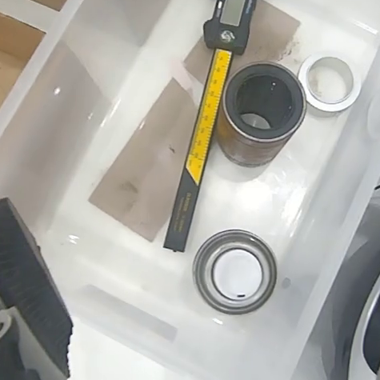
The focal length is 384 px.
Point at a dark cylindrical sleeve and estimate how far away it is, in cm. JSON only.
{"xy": [262, 110], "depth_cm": 28.5}
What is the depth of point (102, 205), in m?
0.29
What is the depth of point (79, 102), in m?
0.26
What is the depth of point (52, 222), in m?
0.29
